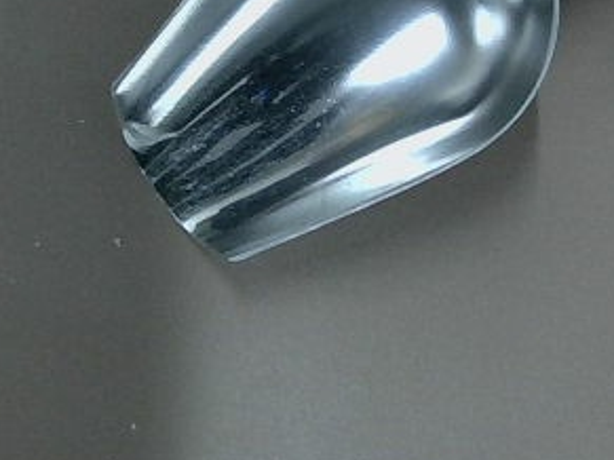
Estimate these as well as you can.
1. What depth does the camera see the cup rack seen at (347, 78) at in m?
I don't see a cup rack.
2. Estimate the camera's range to the metal scoop seen at (347, 55). Measure in m.
0.297 metres
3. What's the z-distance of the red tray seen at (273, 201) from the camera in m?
There isn't a red tray in this view.
